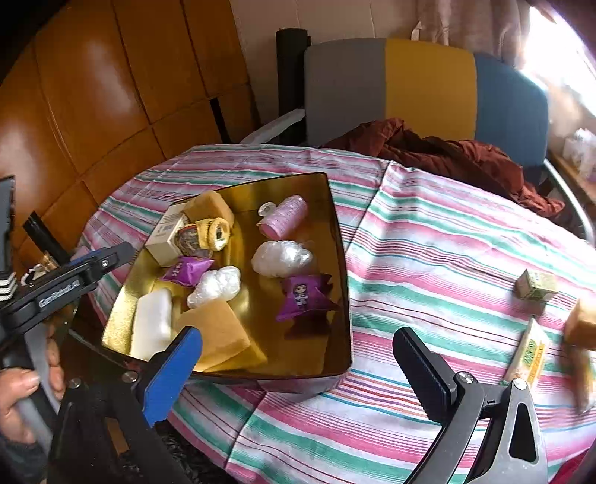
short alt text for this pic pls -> Robot grippers by a gold box of assorted items
Depth estimate for the striped cloth at (428, 242), please. Report lengths in meters. Number only. -> 0.266
Give me the depth of the spot at pixel (240, 381). Report lengths in meters. Number only. -> 0.156
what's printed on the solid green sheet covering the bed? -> The sheet isn't solid green, it has pink, green and white stripes.
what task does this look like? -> Probably sorting or packing small items in a box
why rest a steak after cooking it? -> So it keeps more of its juices
